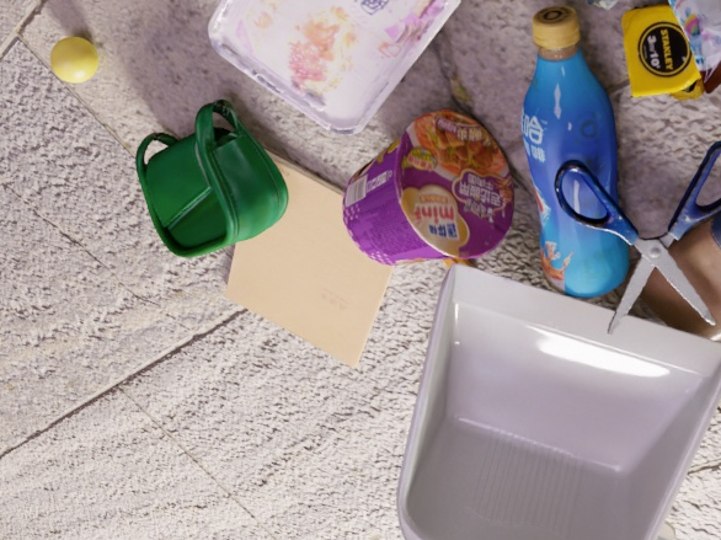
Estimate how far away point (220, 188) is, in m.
0.938
